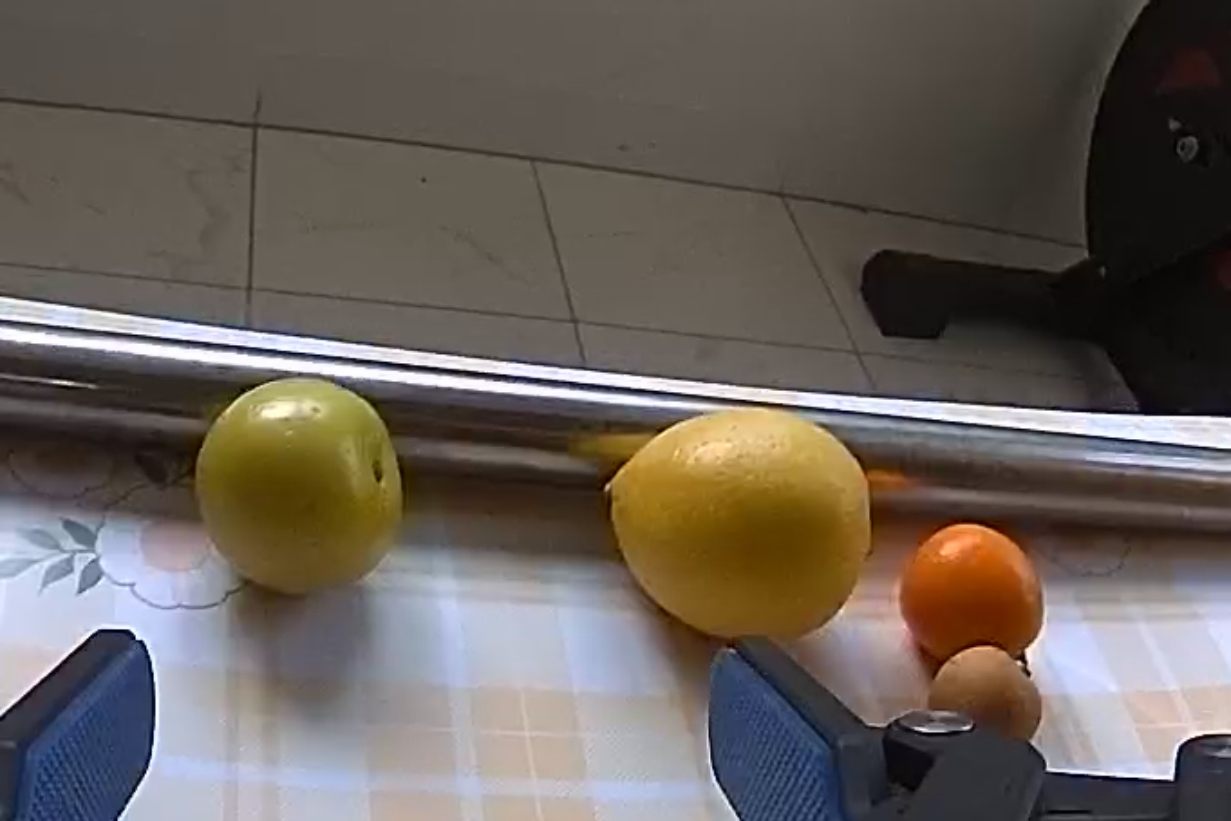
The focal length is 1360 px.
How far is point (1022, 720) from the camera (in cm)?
29.2
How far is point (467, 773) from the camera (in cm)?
27.9
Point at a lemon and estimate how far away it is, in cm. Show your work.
Position in the image: (736, 518)
Edges: (614, 527), (869, 519)
Span in pixels = √((869 − 614)² + (527 − 519)²) = 255 px
True span ≈ 6.0 cm
Distance = focal length × true span ÷ span in pixels = 1360 × 6.0 ÷ 255 = 32.0 cm
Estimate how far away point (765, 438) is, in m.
0.30
